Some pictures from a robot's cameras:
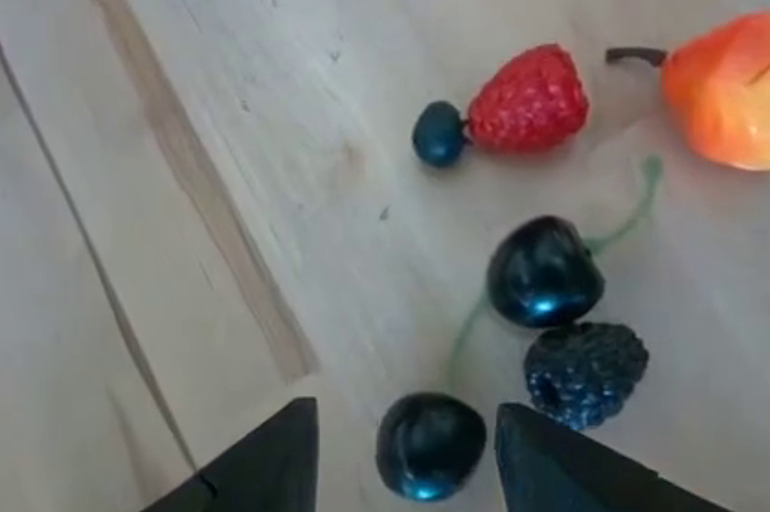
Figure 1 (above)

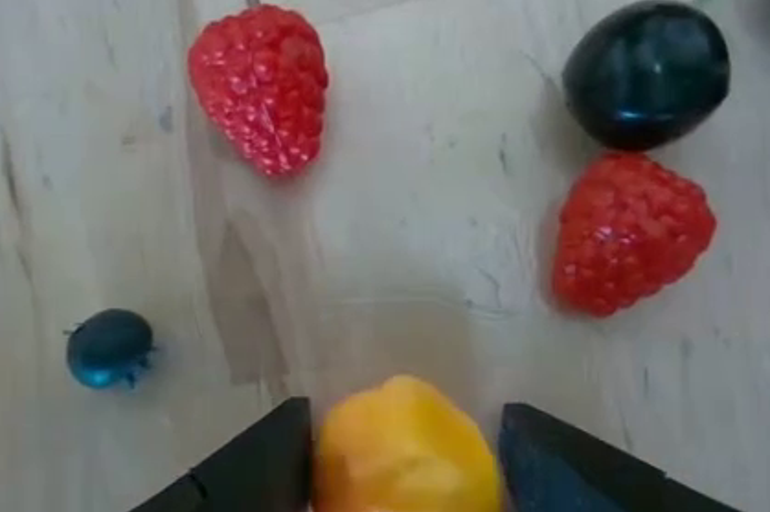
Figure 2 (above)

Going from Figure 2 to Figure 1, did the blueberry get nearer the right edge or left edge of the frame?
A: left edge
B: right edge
B
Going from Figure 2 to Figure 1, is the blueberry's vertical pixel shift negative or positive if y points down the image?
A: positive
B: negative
B
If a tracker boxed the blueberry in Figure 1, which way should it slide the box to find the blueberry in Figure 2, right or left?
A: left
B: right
A
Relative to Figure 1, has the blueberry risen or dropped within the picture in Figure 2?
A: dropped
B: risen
A
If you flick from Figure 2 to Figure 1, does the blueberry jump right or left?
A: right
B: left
A
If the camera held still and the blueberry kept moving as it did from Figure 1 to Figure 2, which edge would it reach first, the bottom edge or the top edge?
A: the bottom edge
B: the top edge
A
